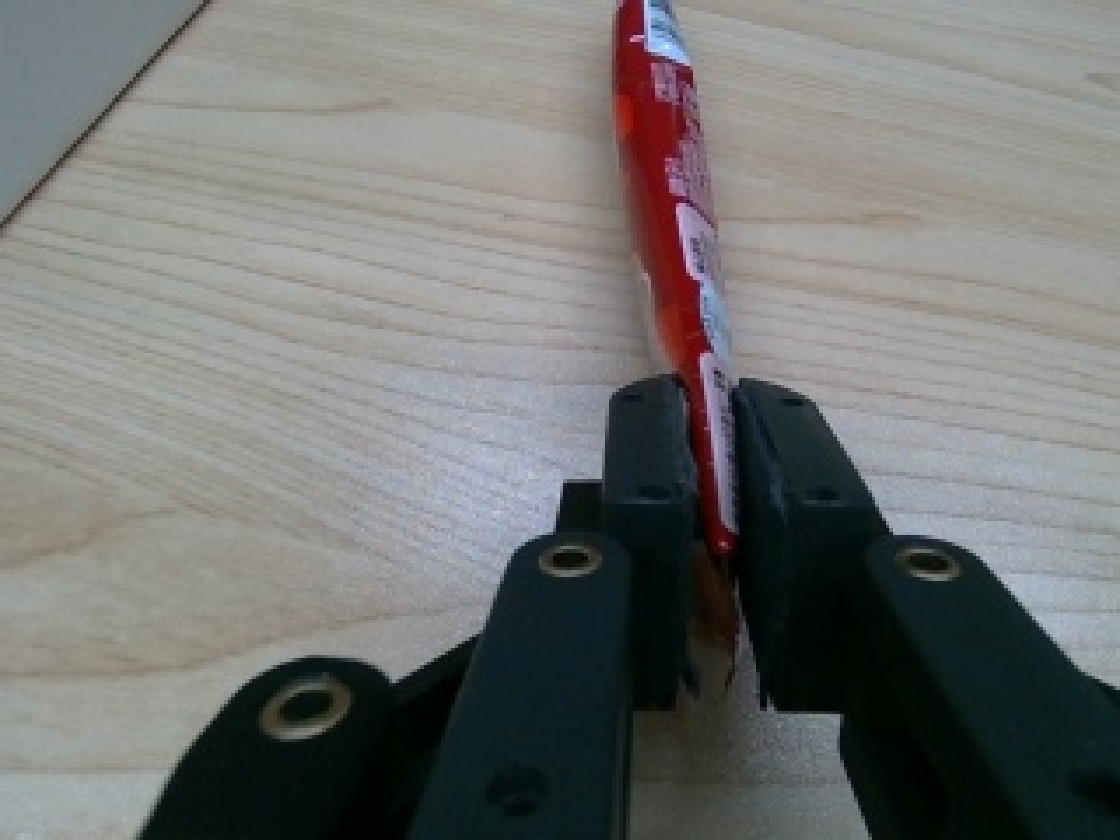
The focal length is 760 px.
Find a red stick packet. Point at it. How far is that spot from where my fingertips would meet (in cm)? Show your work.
Where the fingertips would meet: at (702, 464), depth: about 11.2 cm
Red stick packet: at (670, 194), depth: about 11.8 cm
Forward = object depth - fingertip depth = 11.8 - 11.2 = 0.6 cm
Right of the fingertips: about -0.5 cm
Down from the fingertips: about -4.1 cm
Distance = sqrt(forward^2 + right^2 + down^2) = sqrt(0.6^2 + (-0.5)^2 + (-4.1)^2) = 4.2 cm
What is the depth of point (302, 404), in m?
0.125
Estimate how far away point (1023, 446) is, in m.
0.131
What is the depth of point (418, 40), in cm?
17.4
